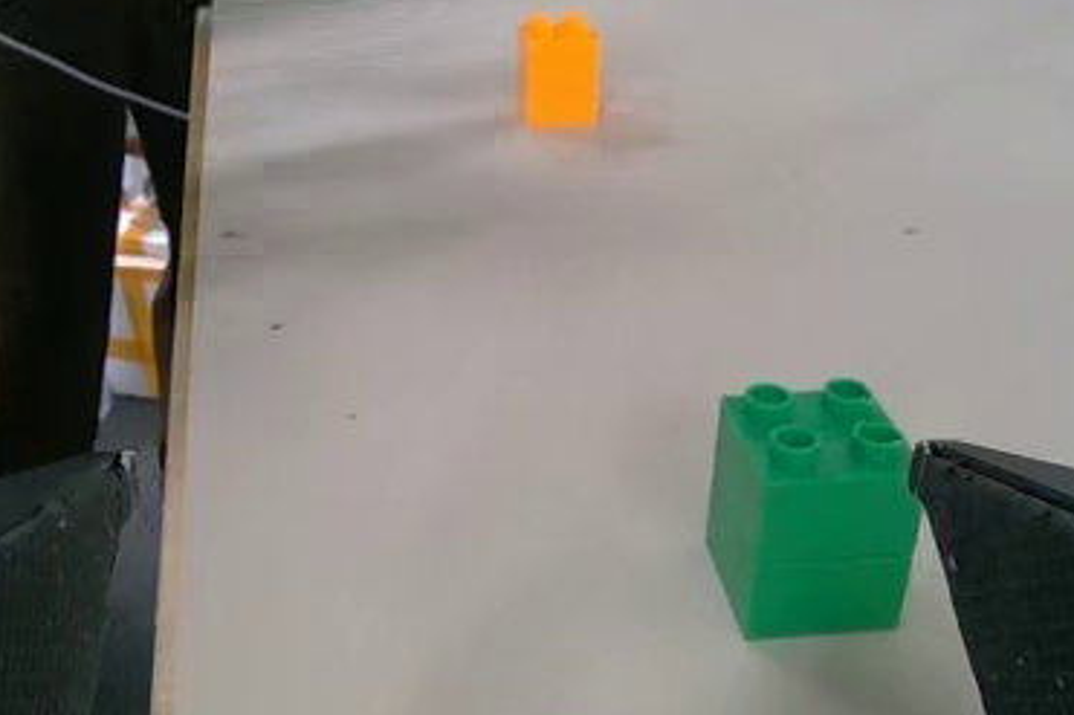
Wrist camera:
From the camera's view, which side of the orange cube located at (563, 53) should I push, right or left, to slide it toward the green cube located at (814, 510)?

left

Dragging both straight at the camera, does the orange cube located at (563, 53) reach it before the green cube located at (814, 510)?

no

If the orange cube located at (563, 53) were nudged slightly to the left from the camera's view, would the orange cube located at (563, 53) and the green cube located at (814, 510) end up further apart or closer together?

further apart

To make 'the orange cube located at (563, 53) is ___ the camera than the green cube located at (814, 510)' true, which would you put in the blank, farther from or closer to?

farther from

